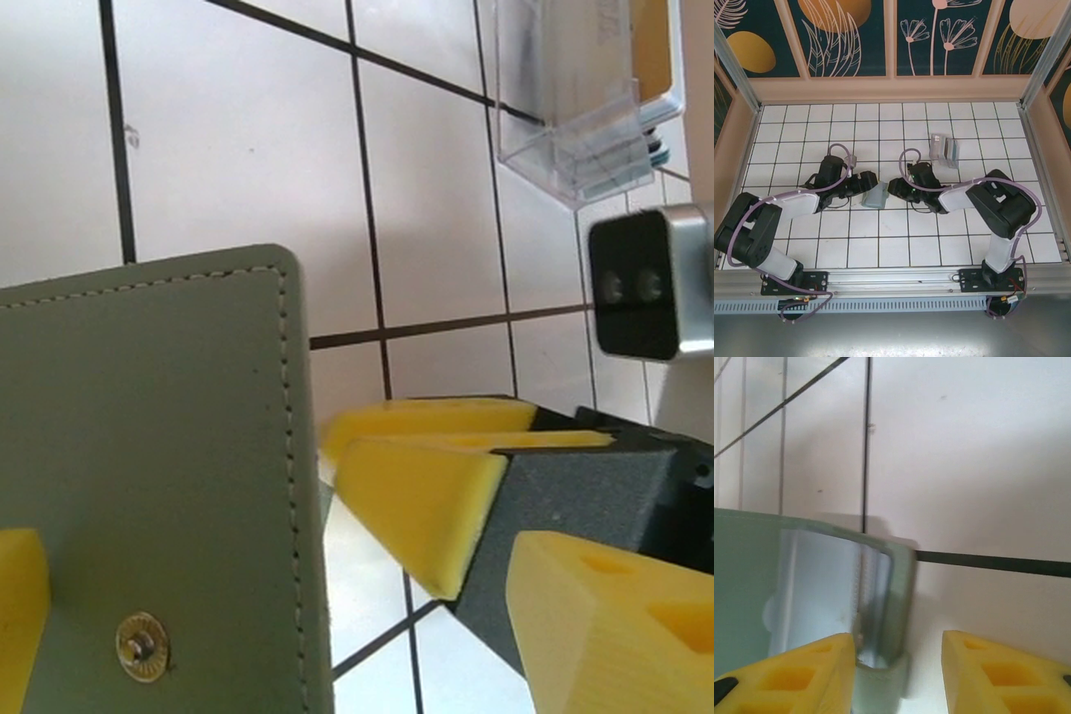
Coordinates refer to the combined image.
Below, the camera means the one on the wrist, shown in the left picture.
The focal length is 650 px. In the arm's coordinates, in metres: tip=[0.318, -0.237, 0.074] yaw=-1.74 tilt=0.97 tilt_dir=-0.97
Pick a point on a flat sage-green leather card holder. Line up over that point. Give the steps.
Flat sage-green leather card holder: at (133, 452)
Going straight down, the gripper lands at: (58, 515)
Error right in the picture ≈ -0.021 m (as if seen from straight overhead; perspective puts the point's pixel right of the landing spot)
Error up in the picture ≈ 0.017 m
Picture right, in the arm's axes = (cos(yaw), sin(yaw)) = (cos(-1.74), sin(-1.74)) = (-0.168, -0.986)
Picture up, in the arm's axes = (-sin(yaw), cos(yaw)) = (0.986, -0.168)
Move = error right × picture right + error up × picture up = -0.021 × (-0.168, -0.986) + 0.017 × (0.986, -0.168) = (0.020, 0.018) m
Target = tip + move = (0.318, -0.237) + (0.020, 0.018) = (0.338, -0.219) m
Length of the move = √(0.020² + 0.018²) = 0.027 m
Lined up already (within 0.02 m)? 0.027 ≥ 0.02, so no
